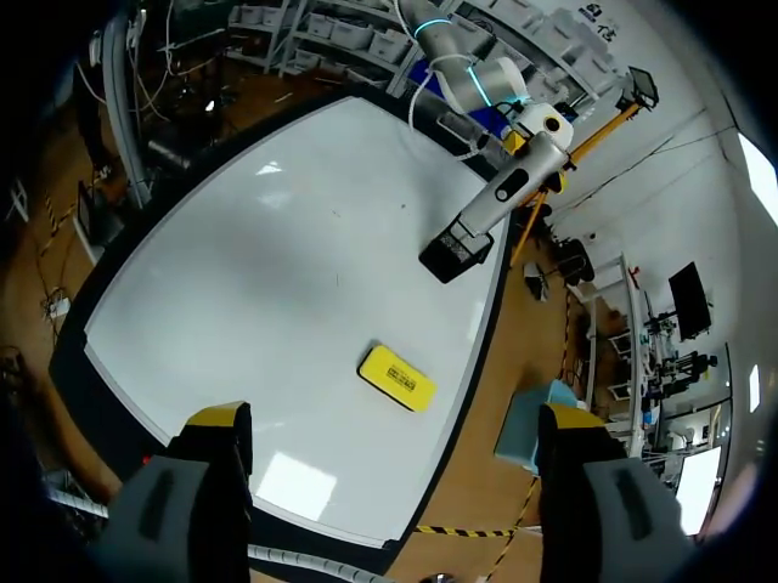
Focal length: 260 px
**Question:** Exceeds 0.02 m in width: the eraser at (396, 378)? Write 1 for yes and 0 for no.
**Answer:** 1

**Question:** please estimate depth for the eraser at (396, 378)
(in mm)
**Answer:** 338 mm

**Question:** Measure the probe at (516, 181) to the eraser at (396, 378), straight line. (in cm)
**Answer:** 30.0 cm

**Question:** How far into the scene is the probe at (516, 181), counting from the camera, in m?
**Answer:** 0.266 m

